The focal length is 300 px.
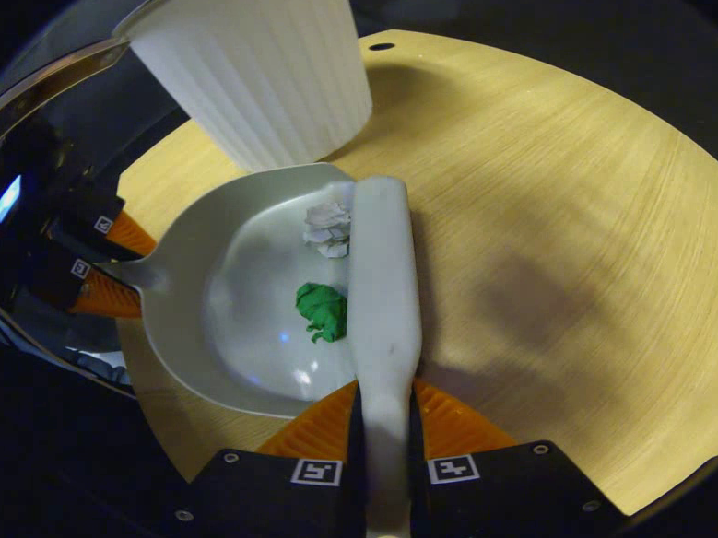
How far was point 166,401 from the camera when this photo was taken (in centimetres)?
19.3

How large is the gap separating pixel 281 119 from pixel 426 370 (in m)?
0.229

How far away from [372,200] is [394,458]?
0.143 m

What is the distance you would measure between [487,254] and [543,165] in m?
0.119

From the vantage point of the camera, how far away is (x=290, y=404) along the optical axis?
0.155m

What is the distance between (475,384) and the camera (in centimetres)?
15.7

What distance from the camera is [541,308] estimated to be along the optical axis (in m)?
0.165

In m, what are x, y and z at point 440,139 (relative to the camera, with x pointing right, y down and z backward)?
(0.077, -0.140, -0.250)

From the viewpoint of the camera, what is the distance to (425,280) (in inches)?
7.66

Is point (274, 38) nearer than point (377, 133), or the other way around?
point (274, 38)

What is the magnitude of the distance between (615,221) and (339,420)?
25.2cm

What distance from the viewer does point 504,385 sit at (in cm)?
15.1

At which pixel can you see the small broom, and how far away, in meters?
[382,284], 0.135 meters

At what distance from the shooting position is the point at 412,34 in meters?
0.388

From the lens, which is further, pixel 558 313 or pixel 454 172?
pixel 454 172

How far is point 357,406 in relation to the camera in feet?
0.369

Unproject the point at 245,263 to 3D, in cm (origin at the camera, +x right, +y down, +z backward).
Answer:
(-8.4, -0.3, -20.7)

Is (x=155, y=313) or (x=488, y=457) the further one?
(x=155, y=313)
